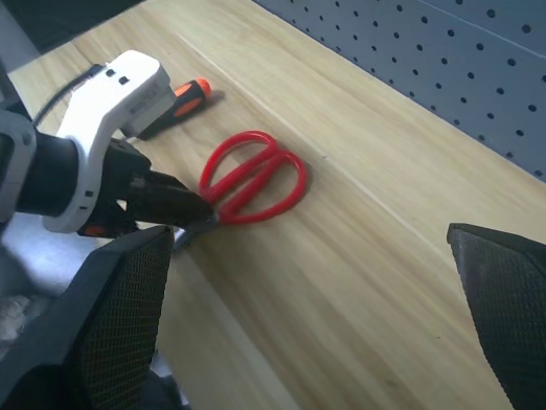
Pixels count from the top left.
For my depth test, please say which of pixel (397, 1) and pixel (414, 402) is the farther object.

Pixel (397, 1).

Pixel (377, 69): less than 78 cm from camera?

Yes.

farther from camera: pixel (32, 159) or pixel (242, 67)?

Pixel (242, 67).

